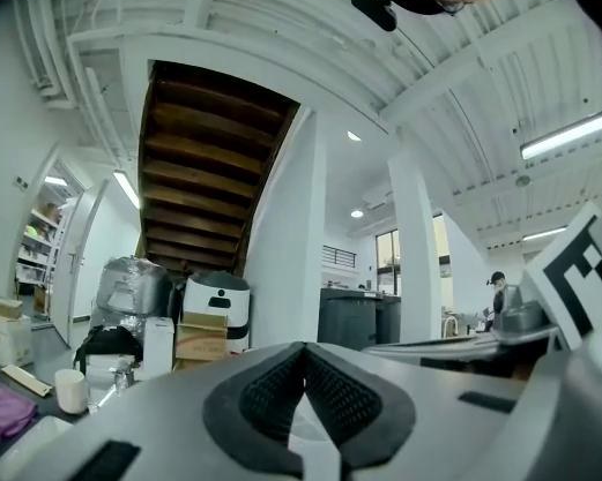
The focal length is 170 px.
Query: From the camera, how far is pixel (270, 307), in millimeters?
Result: 1145 mm
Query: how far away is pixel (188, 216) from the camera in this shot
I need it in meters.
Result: 1.846 m
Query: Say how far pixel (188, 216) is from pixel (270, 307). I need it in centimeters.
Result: 150.7 cm
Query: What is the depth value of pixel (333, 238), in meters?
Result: 7.618 m
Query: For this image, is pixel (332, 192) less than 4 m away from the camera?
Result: nope
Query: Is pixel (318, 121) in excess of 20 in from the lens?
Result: yep
